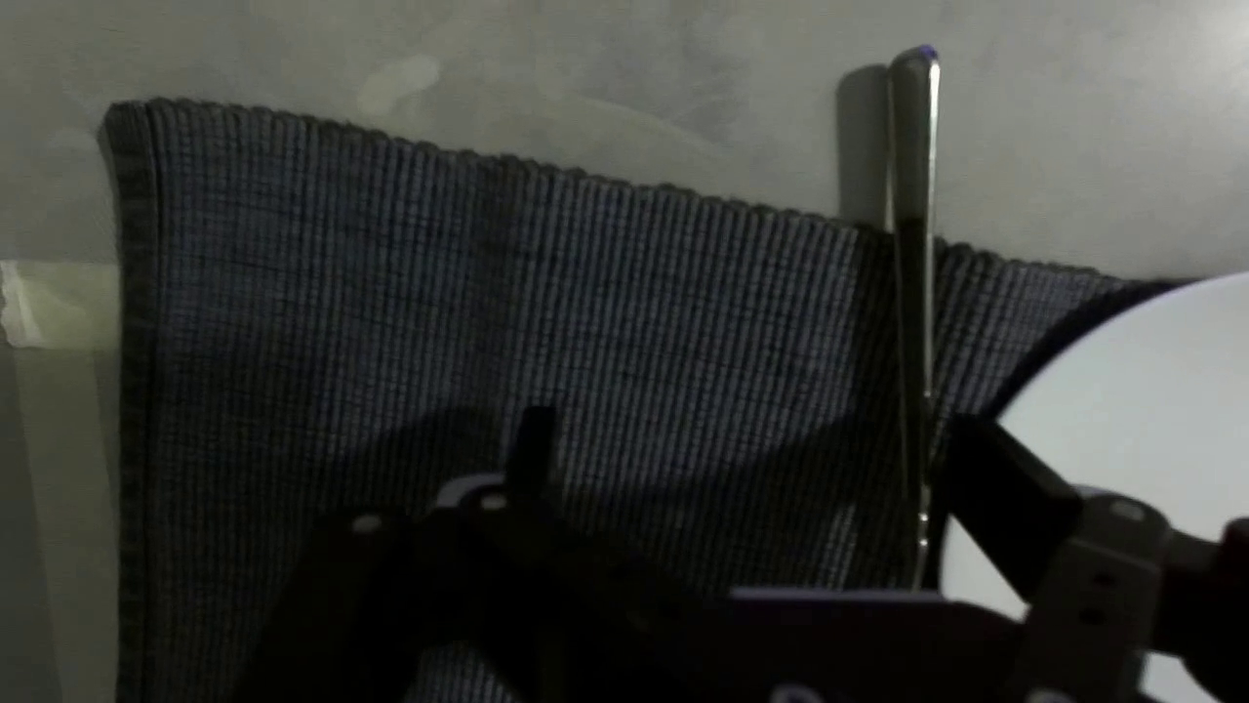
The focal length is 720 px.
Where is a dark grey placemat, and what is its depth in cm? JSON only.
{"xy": [387, 286], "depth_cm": 17.9}
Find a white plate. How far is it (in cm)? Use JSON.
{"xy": [1129, 416], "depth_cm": 16.5}
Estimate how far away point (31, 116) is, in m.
0.18
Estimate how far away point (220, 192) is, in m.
0.18
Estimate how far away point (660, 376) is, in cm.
17.9
